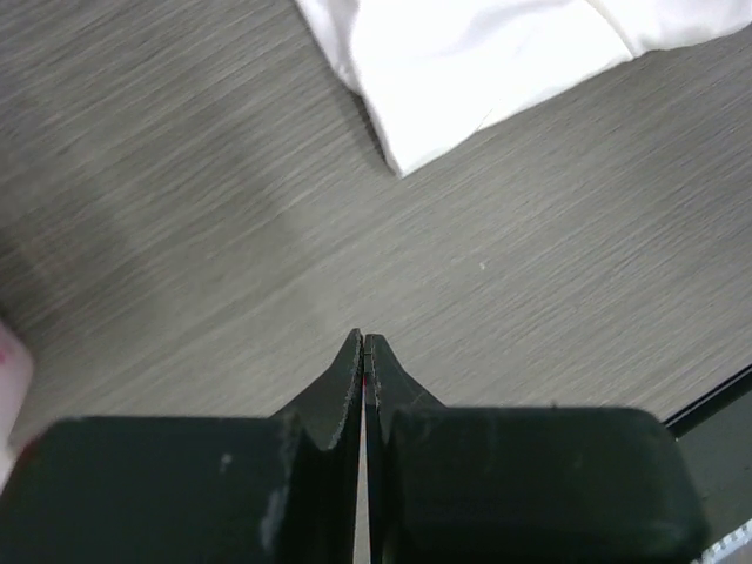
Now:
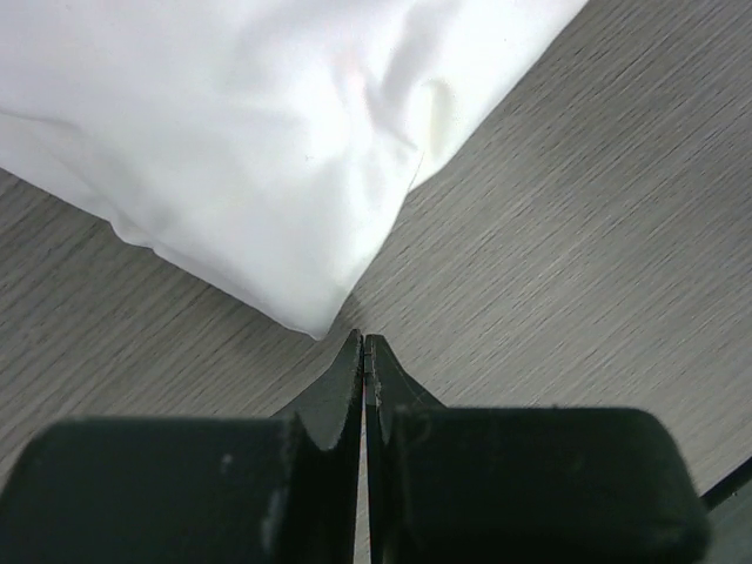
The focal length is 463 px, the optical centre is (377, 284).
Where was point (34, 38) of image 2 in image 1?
out of view
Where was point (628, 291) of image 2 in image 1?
[704, 148]
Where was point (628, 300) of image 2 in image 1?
[704, 155]
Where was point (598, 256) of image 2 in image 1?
[687, 115]
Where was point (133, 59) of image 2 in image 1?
out of view
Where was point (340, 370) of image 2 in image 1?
on the gripper
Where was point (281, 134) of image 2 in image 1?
out of view
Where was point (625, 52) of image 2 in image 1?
out of view
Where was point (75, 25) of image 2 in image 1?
out of view
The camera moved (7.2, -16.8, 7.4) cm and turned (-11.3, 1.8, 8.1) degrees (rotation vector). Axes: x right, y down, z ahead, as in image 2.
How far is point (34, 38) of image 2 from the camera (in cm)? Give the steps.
Same point in image 1: out of view, so can't triangulate
Depth by eye: about 10.2 cm
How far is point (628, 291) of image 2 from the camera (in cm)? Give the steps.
Same point in image 1: (704, 148)
Lens distortion: small
Without the rotation = (704, 148) rotated by (11.3, -1.8, -8.1) degrees = (681, -3)
Disparity in y = -3 - 291 = -294 px
Pixels from centre = -3 - 284 = -287 px
Depth = (focal length * move down - pixels from centre * move ahead) / disparity = (463 * (-16.8) - (-287) * 7.4) / (-294) = (-7778.4 - (-2123.8)) / (-294) = -5654.6 / (-294) = 19.2 cm
